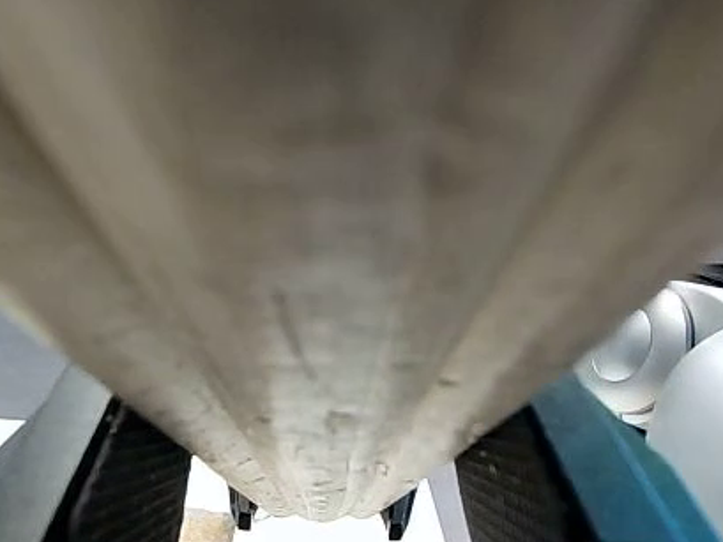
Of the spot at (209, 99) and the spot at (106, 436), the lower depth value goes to the spot at (209, 99).
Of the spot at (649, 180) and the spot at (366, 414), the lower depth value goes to the spot at (649, 180).
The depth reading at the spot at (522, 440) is 6.6 cm.
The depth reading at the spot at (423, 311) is 5.3 cm.
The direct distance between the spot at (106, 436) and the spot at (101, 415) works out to 0.3 cm.
